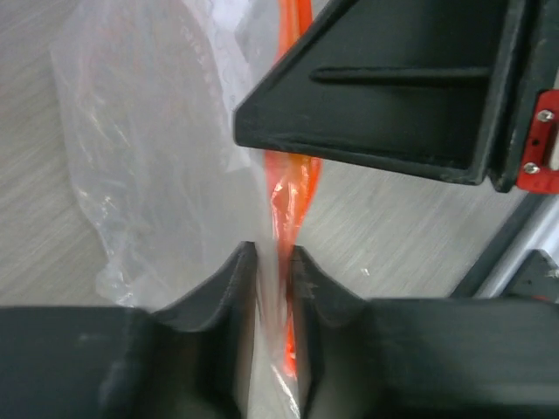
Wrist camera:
How much distance separates the camera from the orange-red zipper near (293, 188) in centimeters? Roughly is fine. -> approximately 14 centimetres
camera to the spot at (465, 92) distance pls
Answer in centimeters. Roughly is fine. -> approximately 9 centimetres
Find the distance between the spot at (46, 96) and the spot at (465, 92). Answer in centimeters. Roughly is fine. -> approximately 35 centimetres
